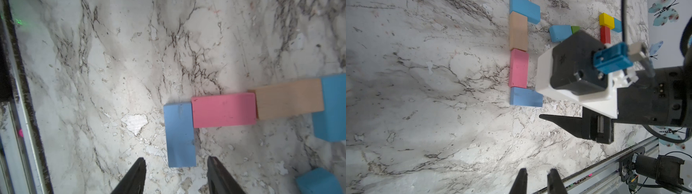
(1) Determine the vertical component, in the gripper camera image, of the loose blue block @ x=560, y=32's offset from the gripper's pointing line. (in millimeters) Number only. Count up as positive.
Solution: +78
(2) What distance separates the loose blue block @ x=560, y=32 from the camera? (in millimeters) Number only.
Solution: 281
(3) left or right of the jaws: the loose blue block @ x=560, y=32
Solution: right
